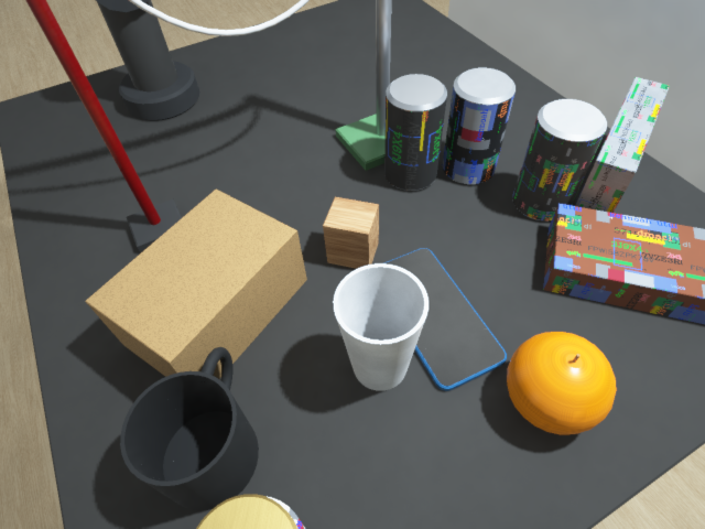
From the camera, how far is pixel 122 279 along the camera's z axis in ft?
1.416

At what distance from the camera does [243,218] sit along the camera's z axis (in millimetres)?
470

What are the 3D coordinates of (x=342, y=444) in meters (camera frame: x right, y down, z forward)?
(-0.009, 0.155, 0.417)

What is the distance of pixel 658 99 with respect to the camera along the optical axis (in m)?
0.540

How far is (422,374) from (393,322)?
0.058 m

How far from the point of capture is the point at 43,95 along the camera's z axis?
0.761 m

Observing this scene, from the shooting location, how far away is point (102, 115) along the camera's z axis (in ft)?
1.467

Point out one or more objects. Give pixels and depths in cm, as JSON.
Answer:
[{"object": "box", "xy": [203, 285], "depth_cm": 42.4}, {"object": "can", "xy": [413, 130], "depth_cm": 52.3}, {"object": "mug", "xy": [192, 436], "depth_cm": 42.2}]

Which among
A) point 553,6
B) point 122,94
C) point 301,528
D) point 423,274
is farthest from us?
point 553,6

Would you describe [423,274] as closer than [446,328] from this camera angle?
No

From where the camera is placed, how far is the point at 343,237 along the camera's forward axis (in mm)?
492

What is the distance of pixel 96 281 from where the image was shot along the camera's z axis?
1.752ft

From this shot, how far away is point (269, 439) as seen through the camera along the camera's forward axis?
422mm

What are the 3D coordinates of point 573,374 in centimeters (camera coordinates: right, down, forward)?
(16.7, 8.3, 36.7)

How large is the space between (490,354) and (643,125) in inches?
11.81

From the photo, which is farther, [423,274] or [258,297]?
[423,274]

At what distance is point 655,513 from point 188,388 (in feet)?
4.211

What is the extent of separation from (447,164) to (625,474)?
0.371m
